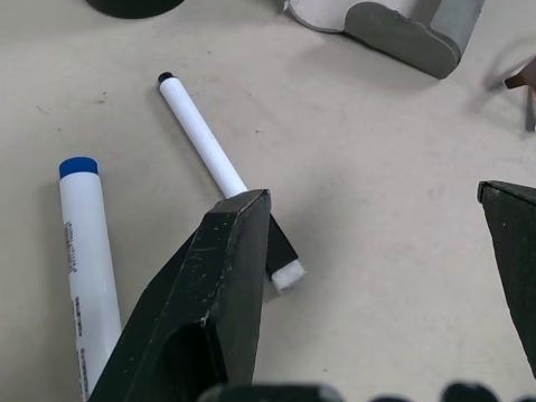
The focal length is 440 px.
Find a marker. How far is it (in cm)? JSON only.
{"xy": [96, 311], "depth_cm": 13.4}
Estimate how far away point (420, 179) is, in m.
0.18
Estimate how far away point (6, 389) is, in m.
0.13
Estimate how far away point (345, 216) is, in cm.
16.5
